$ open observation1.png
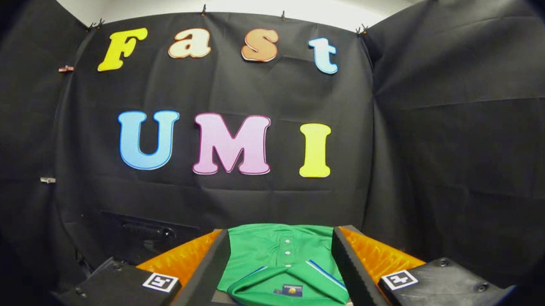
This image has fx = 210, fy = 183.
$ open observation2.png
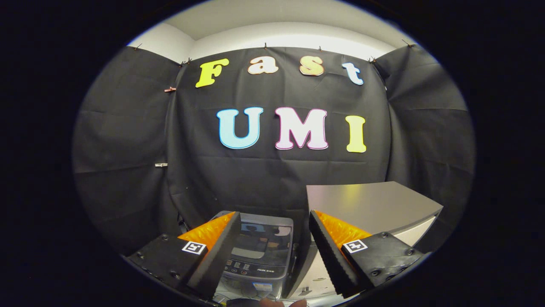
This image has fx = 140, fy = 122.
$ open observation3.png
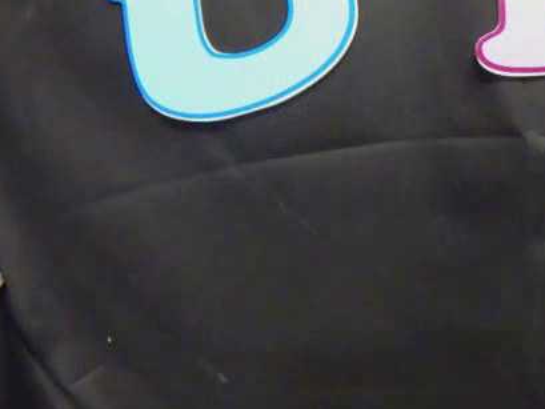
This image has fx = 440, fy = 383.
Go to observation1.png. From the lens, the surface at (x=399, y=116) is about 80.9 centimeters away.
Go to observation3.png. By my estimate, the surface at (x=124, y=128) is 55.8 centimeters from the camera.
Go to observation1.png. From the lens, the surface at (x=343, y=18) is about 110.4 centimeters away.
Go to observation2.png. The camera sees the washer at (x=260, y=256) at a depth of 34.3 centimeters.
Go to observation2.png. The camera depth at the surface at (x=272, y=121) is 89.3 centimeters.
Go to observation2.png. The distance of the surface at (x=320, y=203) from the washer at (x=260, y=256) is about 28.0 centimeters.
